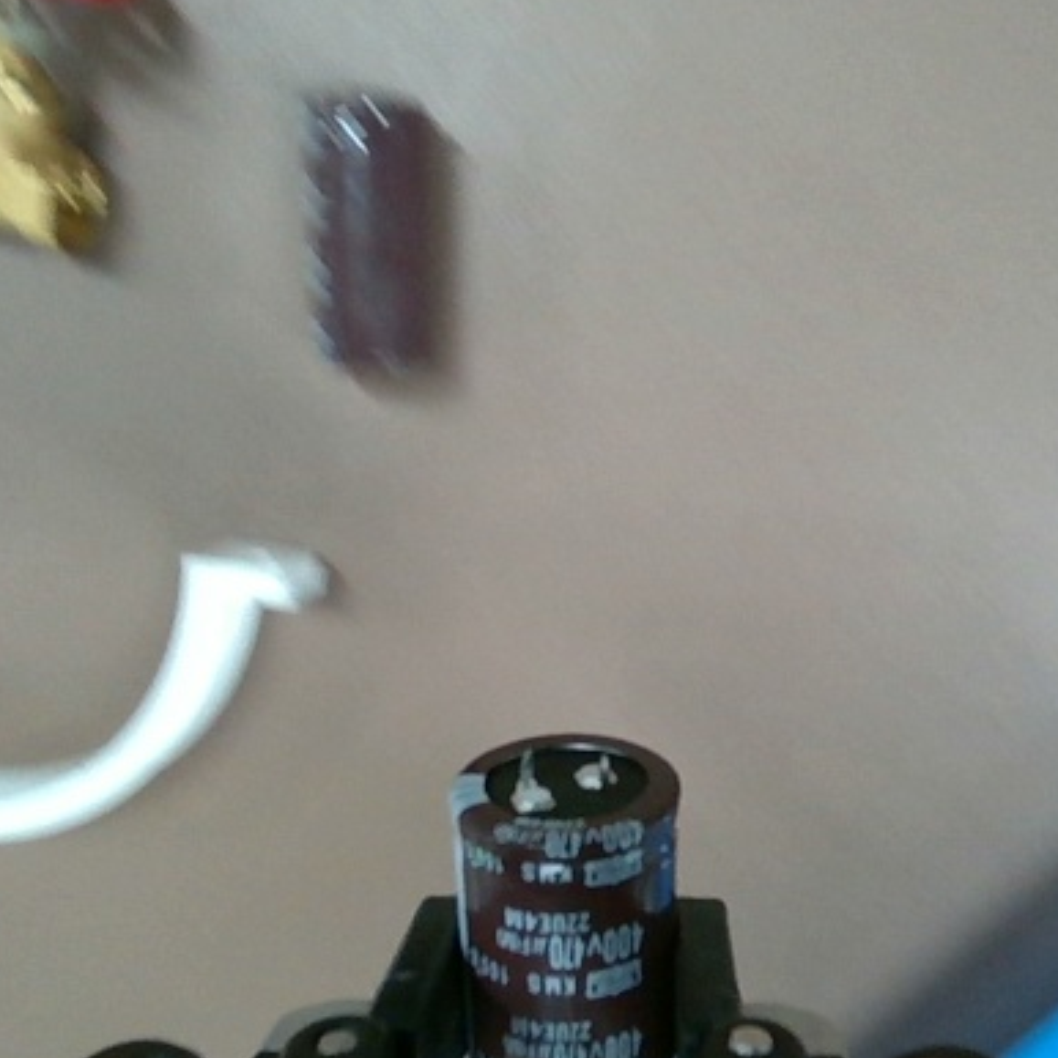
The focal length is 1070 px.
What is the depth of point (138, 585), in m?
0.297
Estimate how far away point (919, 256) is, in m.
0.269
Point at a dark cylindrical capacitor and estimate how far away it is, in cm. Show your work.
Location: (563, 815)
Endpoints: (464, 934), (675, 934)
Size in the image = 675 − 464 = 211 px
Actual size ≈ 2.8 cm
Depth = focal length × actual size ÷ size in the image = 1070 × 2.8 ÷ 211 = 14.2 cm
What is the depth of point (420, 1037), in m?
0.126
